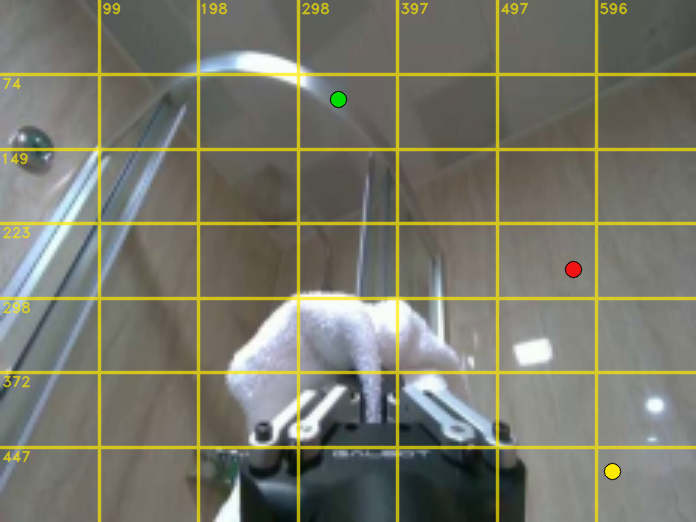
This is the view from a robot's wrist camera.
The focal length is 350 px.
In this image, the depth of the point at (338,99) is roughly 100.8 cm.
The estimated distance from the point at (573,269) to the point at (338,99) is 80.4 cm.
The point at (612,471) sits 80.9 cm from the camera.
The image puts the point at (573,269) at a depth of 106.7 cm.
